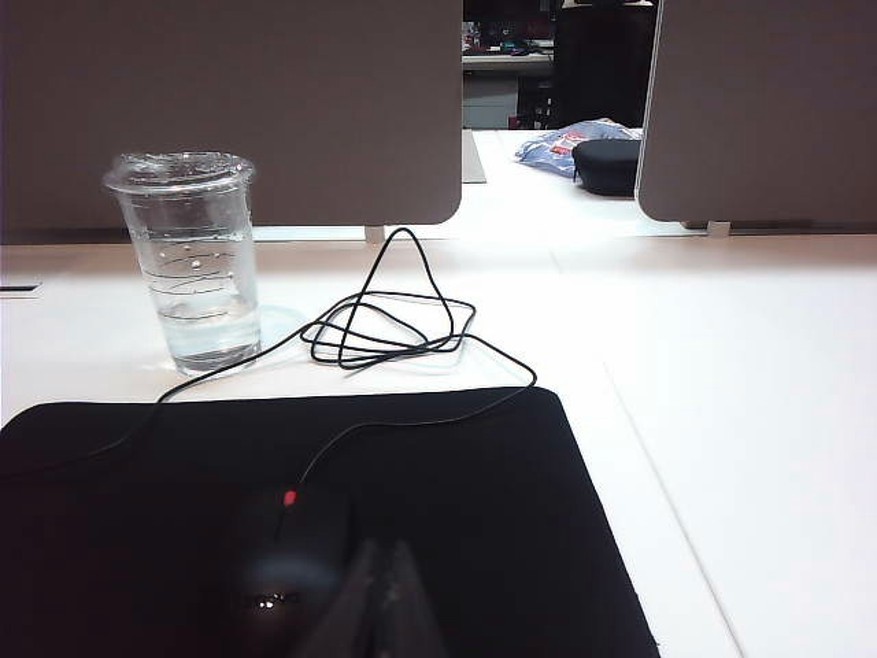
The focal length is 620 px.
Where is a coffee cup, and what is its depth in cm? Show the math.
Location: (187, 262)
Edge pixels: (177, 154), (188, 374)
Apparent size = sqrt((188 - 177)^2 + (374 - 154)^2) = 220 px
Real size: about 15.8 cm
Distance from the camera = focal length * real size / apparent size = 620 * 15.8 / 220 = 44.5 cm
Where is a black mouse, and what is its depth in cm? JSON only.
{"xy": [281, 555], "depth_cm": 26.2}
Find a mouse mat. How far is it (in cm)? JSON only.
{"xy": [452, 473], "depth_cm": 35.5}
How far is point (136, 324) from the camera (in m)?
0.541
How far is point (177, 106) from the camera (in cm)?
65.6
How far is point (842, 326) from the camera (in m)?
0.529
